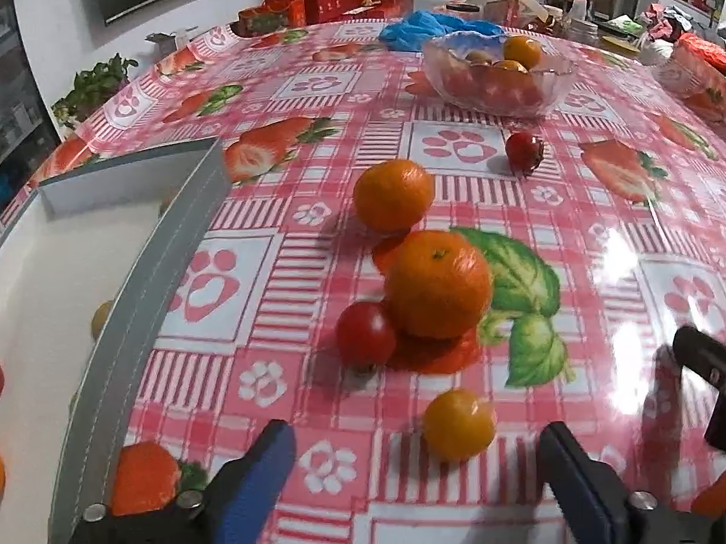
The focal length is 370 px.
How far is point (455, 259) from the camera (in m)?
0.123
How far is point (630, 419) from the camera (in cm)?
12.5
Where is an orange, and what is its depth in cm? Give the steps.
Pixel: (437, 288)
Opposite edges: (438, 230), (438, 338)
Span in pixels = 338 - 230 = 108 px
Physical span ≈ 3.8 cm
Distance = focal length × physical span / span in pixels = 370 × 3.8 / 108 = 13.0 cm
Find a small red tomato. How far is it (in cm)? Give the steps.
Pixel: (364, 331)
Opposite edges: (360, 302), (370, 365)
Span in pixels = √((370 - 360)² + (365 - 302)²) = 64 px
Physical span ≈ 2.2 cm
Distance = focal length × physical span / span in pixels = 370 × 2.2 / 64 = 12.7 cm
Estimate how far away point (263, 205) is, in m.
0.187
